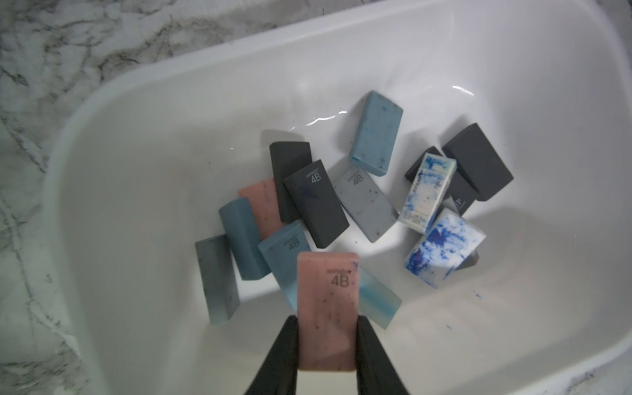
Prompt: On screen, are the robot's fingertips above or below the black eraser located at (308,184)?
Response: In the image, the robot's fingertips are below the black eraser located at (308,184).

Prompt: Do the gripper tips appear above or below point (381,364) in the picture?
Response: The gripper tips appear above point (381,364) in the picture.

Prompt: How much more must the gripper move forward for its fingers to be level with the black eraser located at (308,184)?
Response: Still 5.2 centimetres.

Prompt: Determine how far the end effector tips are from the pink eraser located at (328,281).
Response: Around 2.5 centimetres to the pink eraser located at (328,281).

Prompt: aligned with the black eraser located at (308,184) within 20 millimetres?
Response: No.

